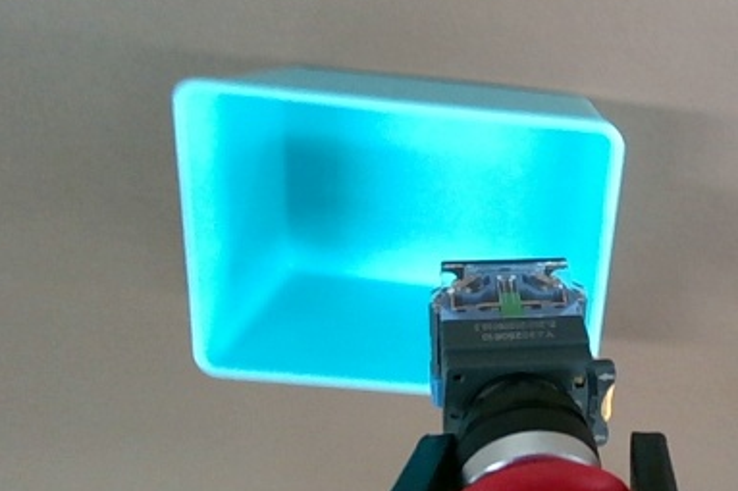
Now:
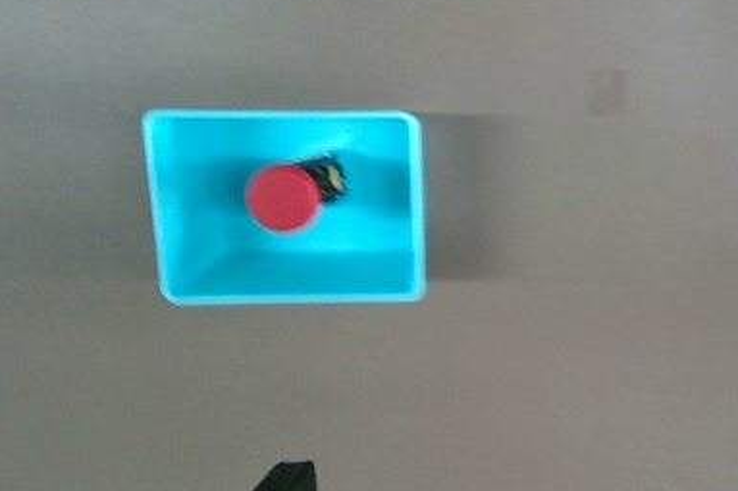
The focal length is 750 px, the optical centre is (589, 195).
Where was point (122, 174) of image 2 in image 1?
[143, 144]
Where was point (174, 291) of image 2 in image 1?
[211, 358]
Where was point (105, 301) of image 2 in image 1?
[114, 318]
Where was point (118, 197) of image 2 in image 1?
[136, 177]
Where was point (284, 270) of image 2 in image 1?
[374, 317]
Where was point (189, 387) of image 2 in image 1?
[226, 440]
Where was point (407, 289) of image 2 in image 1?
hidden
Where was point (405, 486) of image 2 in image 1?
out of view
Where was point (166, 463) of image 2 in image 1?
out of view
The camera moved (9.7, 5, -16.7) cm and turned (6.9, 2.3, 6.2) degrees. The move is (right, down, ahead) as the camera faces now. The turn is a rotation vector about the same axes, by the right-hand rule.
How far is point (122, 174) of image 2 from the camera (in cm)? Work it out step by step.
Match in image 1: (143, 144)
Lens distortion: small
With the camera's turn undone = (143, 144) rotated by (-6.9, -2.3, -6.2) degrees = (102, 286)
Parallax in y = 286 - 174 = 112 px
Pixels from centre = 286 - 195 = 91 px
Depth = (focal length * move down - pixels from centre * move ahead) / parallax = (750 * 5 - 91 * (-16.7)) / 112 = (3750 - (-1519.7)) / 112 = 5269.7 / 112 = 47.1 cm
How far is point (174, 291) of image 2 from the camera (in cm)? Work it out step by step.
Match in image 1: (211, 358)
Lens distortion: small
With the camera's turn undone = (211, 358) rotated by (-6.9, -2.3, -6.2) degrees = (183, 505)
Parallax in y = 505 - 291 = 214 px
Pixels from centre = 505 - 195 = 310 px
Depth = (focal length * move down - pixels from centre * move ahead) / parallax = (750 * 5 - 310 * (-16.7)) / 214 = (3750 - (-5177)) / 214 = 8927 / 214 = 41.7 cm
